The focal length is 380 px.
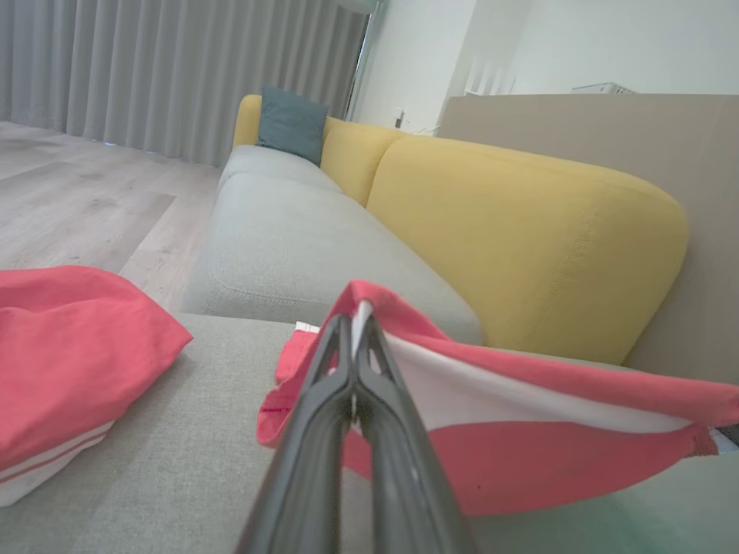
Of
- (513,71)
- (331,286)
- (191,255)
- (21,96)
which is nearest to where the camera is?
(331,286)

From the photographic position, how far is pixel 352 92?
353.3cm

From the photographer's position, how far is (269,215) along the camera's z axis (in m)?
0.913

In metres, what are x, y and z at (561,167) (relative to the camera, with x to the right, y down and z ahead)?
(0.391, -0.224, 0.790)

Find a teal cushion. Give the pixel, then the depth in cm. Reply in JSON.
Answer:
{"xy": [290, 122], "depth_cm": 261.2}

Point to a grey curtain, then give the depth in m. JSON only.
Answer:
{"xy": [150, 70], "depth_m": 3.034}

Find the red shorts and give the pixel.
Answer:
(513,462)

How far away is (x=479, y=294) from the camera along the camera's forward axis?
857 millimetres

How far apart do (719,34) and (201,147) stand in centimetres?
344.5

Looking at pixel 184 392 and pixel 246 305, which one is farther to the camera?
pixel 246 305

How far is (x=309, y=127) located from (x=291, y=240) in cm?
215.2

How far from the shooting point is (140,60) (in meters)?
2.985

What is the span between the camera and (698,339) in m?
0.737

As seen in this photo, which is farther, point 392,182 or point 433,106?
point 433,106

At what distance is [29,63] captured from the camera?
2757mm

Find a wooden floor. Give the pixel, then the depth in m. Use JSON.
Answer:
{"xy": [12, 200], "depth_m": 1.454}

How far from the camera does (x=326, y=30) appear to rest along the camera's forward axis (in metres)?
3.331

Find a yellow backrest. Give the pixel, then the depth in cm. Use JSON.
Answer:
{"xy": [521, 246], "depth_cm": 77.6}

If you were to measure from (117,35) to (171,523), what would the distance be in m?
3.873

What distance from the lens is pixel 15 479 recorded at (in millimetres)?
164

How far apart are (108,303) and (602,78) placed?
1.659 metres

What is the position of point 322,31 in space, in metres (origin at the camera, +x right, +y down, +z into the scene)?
(-0.415, -2.146, 3.324)
